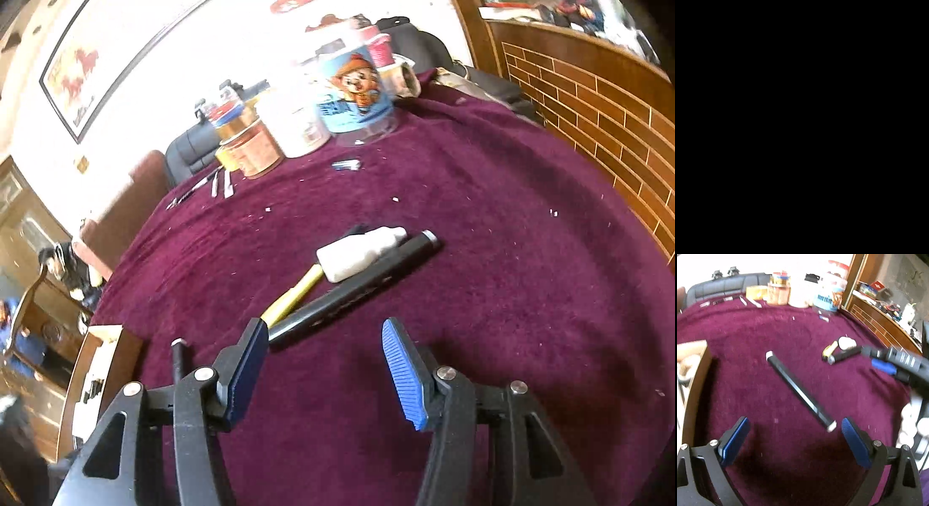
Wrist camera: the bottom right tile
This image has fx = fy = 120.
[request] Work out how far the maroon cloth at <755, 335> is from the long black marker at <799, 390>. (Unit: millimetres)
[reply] 159
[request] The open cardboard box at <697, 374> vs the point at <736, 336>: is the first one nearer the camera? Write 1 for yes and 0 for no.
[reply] 1
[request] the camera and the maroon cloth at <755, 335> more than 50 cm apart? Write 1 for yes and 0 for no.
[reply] 0
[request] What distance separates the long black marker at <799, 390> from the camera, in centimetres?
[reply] 15.7
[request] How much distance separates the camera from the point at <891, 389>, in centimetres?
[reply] 23.4
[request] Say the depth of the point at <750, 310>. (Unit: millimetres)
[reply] 298
